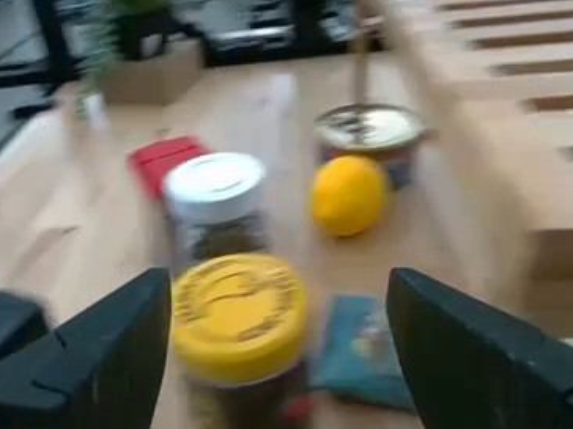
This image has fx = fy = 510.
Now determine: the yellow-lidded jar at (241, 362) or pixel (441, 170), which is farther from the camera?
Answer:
Pixel (441, 170) is deeper.
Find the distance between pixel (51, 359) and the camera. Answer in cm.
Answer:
It's 6.3 centimetres away.
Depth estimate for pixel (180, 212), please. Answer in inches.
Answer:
9.1 inches.
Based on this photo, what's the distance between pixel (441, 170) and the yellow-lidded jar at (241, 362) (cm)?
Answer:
roughly 32.8 centimetres
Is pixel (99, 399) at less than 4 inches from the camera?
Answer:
yep
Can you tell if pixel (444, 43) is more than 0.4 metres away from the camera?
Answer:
nope
